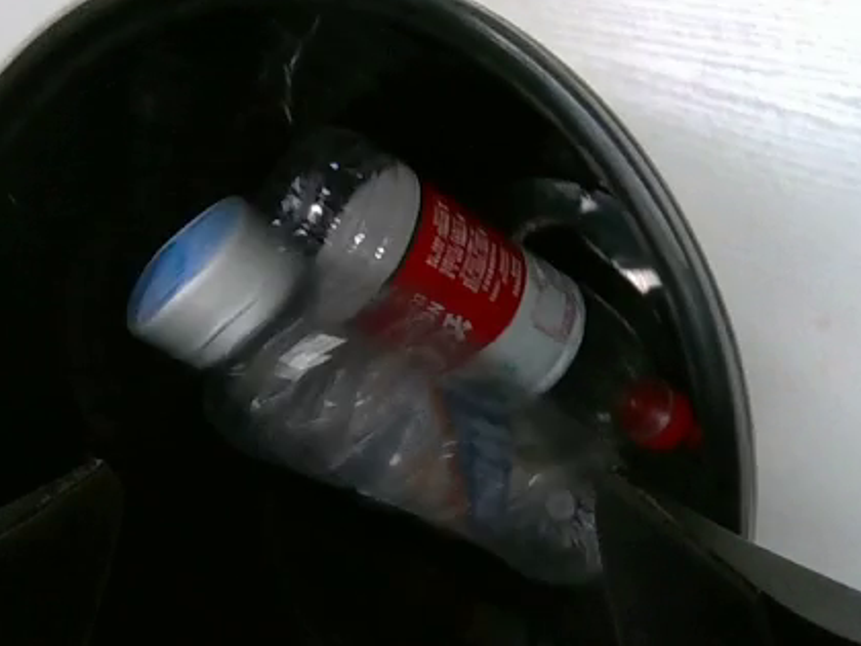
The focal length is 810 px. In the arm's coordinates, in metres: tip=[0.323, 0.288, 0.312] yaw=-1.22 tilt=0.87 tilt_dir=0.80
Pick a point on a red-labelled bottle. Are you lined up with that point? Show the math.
Red-labelled bottle: pixel (452, 284)
Spot straight below the gripper: (636, 358)
Error right in the image ≈ -0.032 m
Error up in the image ≈ 0.036 m
Image right, in the arm's axes = (cos(yaw), sin(yaw)) = (cos(-1.22), sin(-1.22)) = (0.344, -0.939)
Image up, in the arm's axes = (-sin(yaw), cos(yaw)) = (0.939, 0.344)
Move = error right · image right + error up · image up = -0.032 · (0.344, -0.939) + 0.036 · (0.939, 0.344) = (0.023, 0.042) m
Target = tip + move = (0.323, 0.288) + (0.023, 0.042) = (0.346, 0.330) m
Length of the move = √(0.023² + 0.042²) = 0.048 m
Lined up (within 0.02 m)? 0.048 ≥ 0.02, so no
